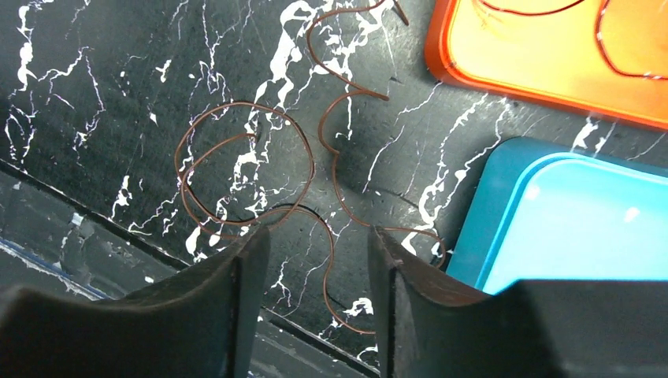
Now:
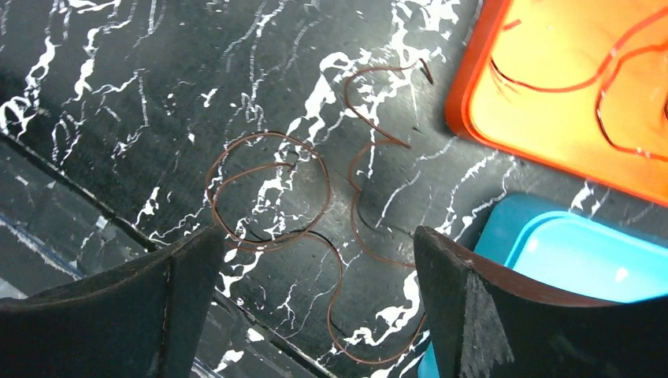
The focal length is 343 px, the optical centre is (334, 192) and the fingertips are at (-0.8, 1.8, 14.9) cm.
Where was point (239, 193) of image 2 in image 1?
[214, 172]
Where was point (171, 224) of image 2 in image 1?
[148, 212]
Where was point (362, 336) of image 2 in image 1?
[362, 306]
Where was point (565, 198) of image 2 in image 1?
[566, 137]
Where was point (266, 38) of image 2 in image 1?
out of view
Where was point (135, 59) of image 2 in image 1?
[76, 36]
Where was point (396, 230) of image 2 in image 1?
[385, 193]
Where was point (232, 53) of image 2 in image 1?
[181, 16]
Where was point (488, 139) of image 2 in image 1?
[475, 79]
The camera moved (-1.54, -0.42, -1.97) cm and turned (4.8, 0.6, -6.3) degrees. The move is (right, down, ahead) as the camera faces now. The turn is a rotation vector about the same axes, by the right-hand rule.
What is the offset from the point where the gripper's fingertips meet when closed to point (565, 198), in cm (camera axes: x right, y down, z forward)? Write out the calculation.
Same point in image 1: (566, 137)
Lens distortion: small
Corrected for the turn = (566, 137) rotated by (-4.8, -0.6, 6.3) degrees = (562, 192)
Disparity in y = 192 − 198 = -6 px, too small to triangulate
Estimated depth ≈ 24.1 cm
Right of the camera ≈ 16.5 cm
Down from the camera ≈ 0.4 cm
Offset = (right, down, depth) − fingertips = (16.5, 0.4, 24.1) − (-0.8, 1.8, 14.9) = (17.3, -1.4, 9.2) cm
Between the fingers? no
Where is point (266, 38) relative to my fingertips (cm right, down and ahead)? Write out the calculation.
Same point in image 1: out of view, so can't triangulate
Estimated depth ≈ 24.2 cm
Right of the camera = (x − centre x) × depth ÷ focal length = (266 − 334) × 24.2 ÷ 343 = -4.8 cm
Down from the camera = (y − centre y) × depth ÷ focal length = (38 − 192) × 24.2 ÷ 343 = -10.9 cm
Offset = (right, down, depth) − fingertips = (-4.8, -10.9, 24.2) − (-0.8, 1.8, 14.9) = (-4.0, -12.7, 9.3) cm
Between the fingers? no
